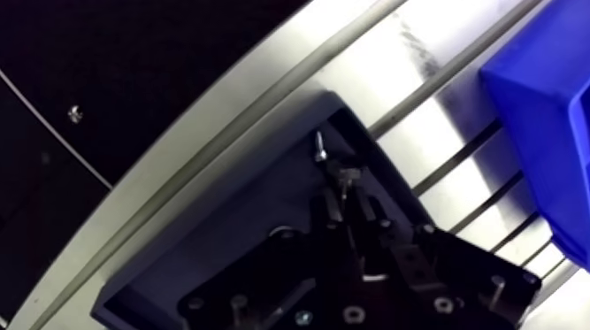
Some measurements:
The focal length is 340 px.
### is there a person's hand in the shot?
no, none visible

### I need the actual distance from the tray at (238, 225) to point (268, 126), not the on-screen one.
Approx. 5.9 centimeters

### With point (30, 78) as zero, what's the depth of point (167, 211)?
Approx. -77.5 centimeters

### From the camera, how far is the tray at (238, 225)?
Approx. 18.9 centimeters

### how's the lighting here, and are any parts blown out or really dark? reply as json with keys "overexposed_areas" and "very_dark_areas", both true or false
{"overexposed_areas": true, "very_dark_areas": true}

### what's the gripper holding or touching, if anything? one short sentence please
there's a small shiny metal piece right at the gripper's tips, but it's hard to tell if it's actually being held.

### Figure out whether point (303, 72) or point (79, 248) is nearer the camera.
Point (303, 72)

